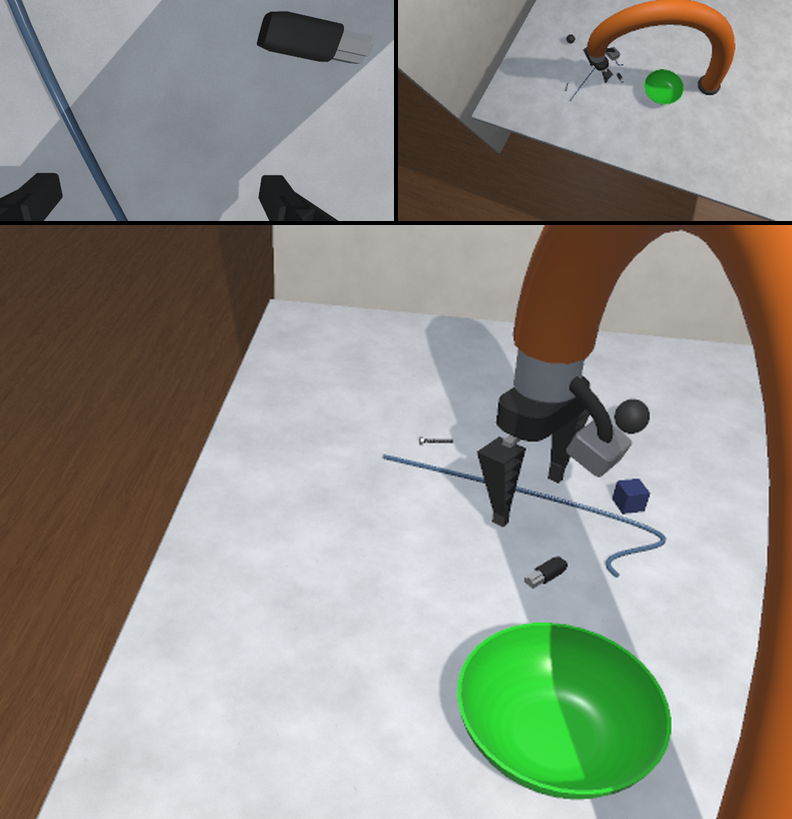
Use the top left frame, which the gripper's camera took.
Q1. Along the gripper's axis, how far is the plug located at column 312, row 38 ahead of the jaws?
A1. 11 mm.

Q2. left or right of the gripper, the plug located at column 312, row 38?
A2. Right.

